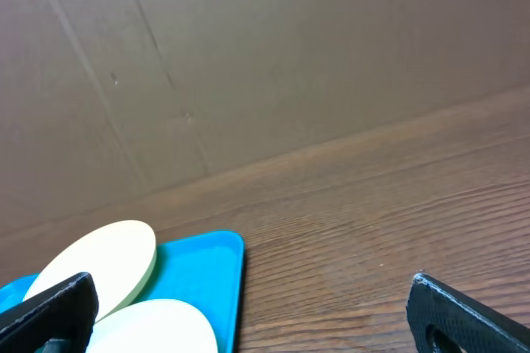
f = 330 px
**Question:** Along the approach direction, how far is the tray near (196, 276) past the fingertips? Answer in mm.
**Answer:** around 230 mm

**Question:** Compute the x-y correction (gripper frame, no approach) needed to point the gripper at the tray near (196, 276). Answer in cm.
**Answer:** left by 7 cm, down by 21 cm

